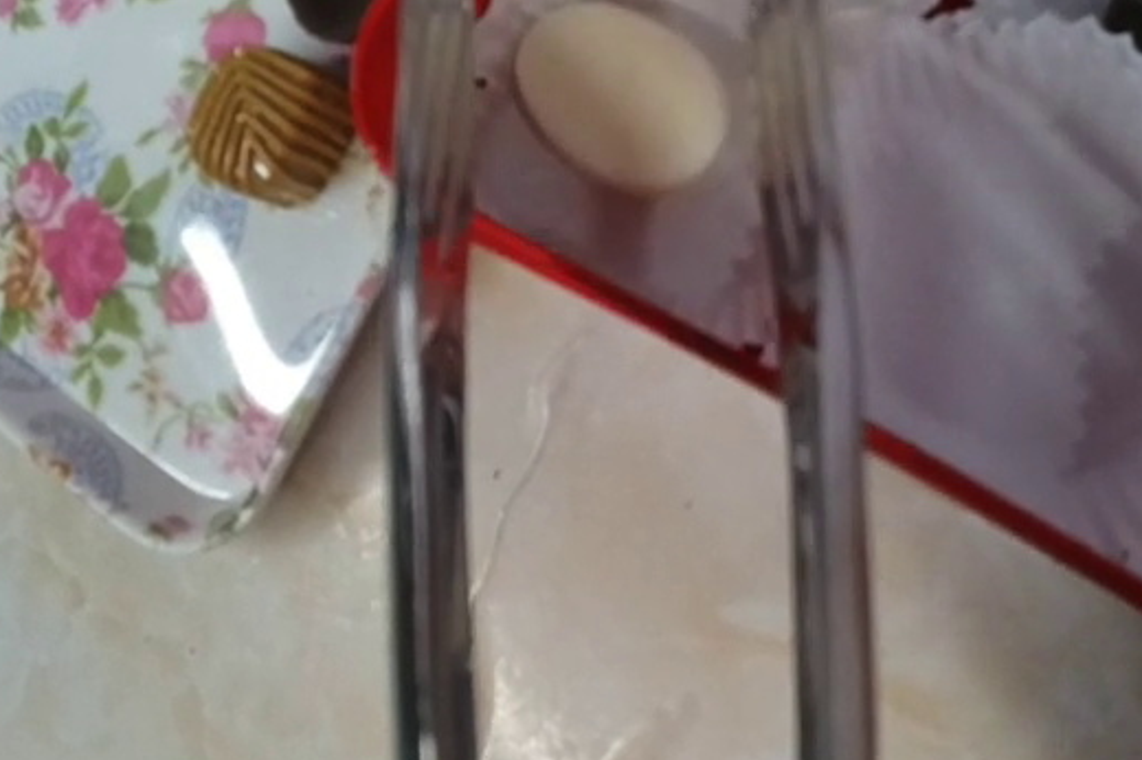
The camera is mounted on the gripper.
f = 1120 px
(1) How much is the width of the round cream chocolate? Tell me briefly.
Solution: About 3.7 centimeters, judging by the image.
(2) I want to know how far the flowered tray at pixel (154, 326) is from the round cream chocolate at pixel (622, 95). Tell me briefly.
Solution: Just about 11.1 centimeters.
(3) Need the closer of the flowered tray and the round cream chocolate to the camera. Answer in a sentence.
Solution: It looks like the round cream chocolate is nearer.
